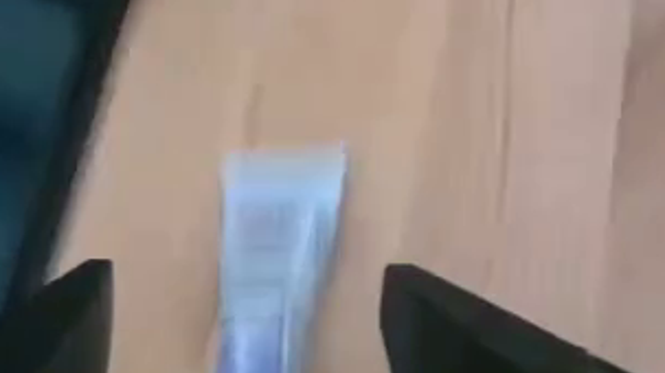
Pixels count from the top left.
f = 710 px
<question>Range to point (551, 284), in inches? Tell me briefly.</question>
<answer>Roughly 7.5 inches.</answer>
<question>For this image, determine the depth of point (481, 321). Report lengths in inches. Tell me briefly.</question>
<answer>Somewhere near 3.6 inches.</answer>
<question>depth of the white-and-blue toothpaste tube near (264, 325)
Report lengths in inches. Tell me briefly.</question>
<answer>Depth: 7.1 inches.</answer>
